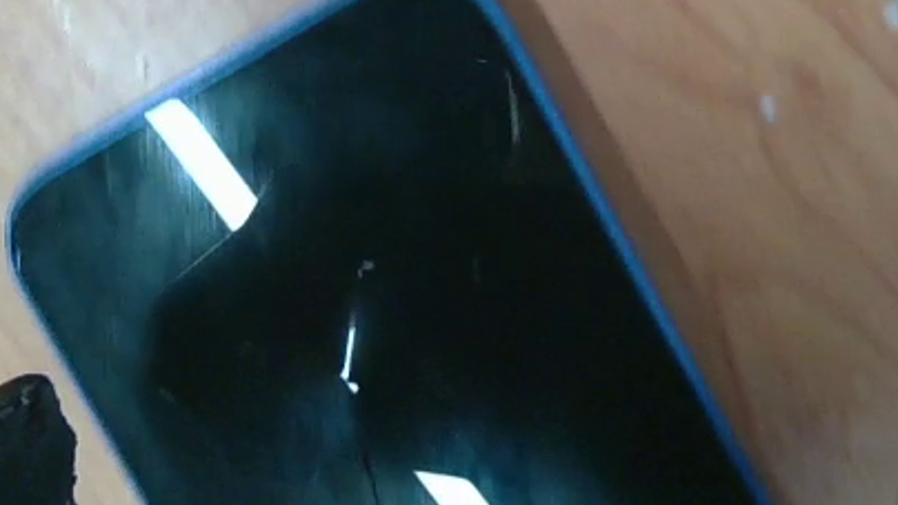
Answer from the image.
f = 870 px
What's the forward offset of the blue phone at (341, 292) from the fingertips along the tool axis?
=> 14 mm.
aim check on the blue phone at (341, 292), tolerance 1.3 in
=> Yes.
